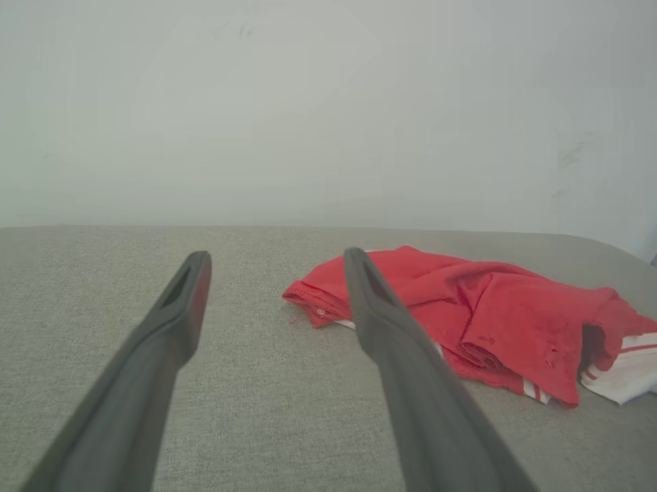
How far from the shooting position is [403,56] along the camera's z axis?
0.569 meters

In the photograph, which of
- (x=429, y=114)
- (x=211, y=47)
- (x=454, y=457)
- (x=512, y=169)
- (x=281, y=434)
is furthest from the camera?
(x=512, y=169)

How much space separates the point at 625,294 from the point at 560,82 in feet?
1.485

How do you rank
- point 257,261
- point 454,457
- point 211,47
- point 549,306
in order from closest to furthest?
1. point 454,457
2. point 549,306
3. point 257,261
4. point 211,47

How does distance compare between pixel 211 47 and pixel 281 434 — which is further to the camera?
pixel 211 47

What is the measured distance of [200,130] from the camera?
0.534m

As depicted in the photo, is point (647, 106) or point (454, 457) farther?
point (647, 106)

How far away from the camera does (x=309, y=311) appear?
0.311 m

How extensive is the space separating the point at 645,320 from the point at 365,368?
0.302m

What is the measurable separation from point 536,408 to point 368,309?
10.63 inches

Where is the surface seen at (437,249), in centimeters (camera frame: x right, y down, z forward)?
(15.1, 0.4, 48.6)

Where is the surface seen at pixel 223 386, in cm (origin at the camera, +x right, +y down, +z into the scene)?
(-7.5, 10.1, 23.5)

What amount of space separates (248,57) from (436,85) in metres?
0.337

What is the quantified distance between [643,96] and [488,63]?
0.429 meters

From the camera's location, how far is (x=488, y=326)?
0.292 meters

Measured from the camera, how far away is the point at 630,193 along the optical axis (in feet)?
2.983

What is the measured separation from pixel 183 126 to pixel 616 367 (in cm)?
61.7

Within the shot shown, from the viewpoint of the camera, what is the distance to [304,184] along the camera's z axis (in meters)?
0.637

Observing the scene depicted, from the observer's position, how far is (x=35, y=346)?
0.230 meters

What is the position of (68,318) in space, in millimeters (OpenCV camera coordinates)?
(-218, 62, 259)

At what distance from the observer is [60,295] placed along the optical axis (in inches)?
10.98

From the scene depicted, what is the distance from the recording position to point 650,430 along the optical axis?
0.276 meters

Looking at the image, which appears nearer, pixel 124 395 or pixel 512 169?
pixel 124 395
